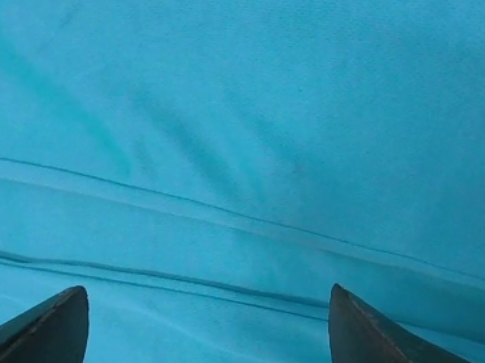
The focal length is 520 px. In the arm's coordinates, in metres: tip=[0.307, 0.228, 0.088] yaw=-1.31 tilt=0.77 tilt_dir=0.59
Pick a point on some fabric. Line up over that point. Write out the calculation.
Fabric: pixel (206, 141)
Where the gripper would land: (266, 253)
Offset right in the picture ≈ -0.026 m
Offset up in the picture ≈ 0.047 m
Picture right, in the arm's axes = (cos(yaw), sin(yaw)) = (cos(-1.31), sin(-1.31)) = (0.258, -0.966)
Picture up, in the arm's axes = (-sin(yaw), cos(yaw)) = (0.966, 0.258)
Move = offset right × picture right + offset up × picture up = -0.026 × (0.258, -0.966) + 0.047 × (0.966, 0.258) = (0.039, 0.037) m
Target = tip + move = (0.307, 0.228) + (0.039, 0.037) = (0.346, 0.265) m
Length of the move = √(0.039² + 0.037²) = 0.054 m
Lined up before moving (within 0.02 m)? 0.054 ≥ 0.02, so no
